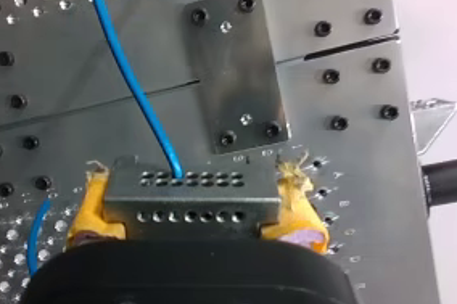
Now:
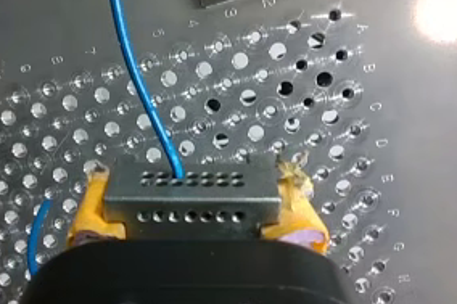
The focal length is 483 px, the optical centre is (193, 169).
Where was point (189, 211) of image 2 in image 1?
moved
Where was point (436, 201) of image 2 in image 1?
out of view
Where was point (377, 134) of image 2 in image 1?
[351, 253]
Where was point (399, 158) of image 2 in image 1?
[369, 272]
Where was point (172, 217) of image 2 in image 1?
moved
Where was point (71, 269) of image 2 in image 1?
on the gripper
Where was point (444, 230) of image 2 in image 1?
out of view
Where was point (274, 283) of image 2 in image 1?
on the gripper
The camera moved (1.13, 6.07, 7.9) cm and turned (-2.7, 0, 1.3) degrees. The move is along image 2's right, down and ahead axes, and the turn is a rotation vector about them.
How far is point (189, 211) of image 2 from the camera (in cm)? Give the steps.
Same point in image 1: it moved, so can't triangulate
Estimated depth ≈ 12.3 cm
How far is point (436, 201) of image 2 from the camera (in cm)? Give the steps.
Same point in image 1: out of view, so can't triangulate
Estimated depth ≈ 27.7 cm
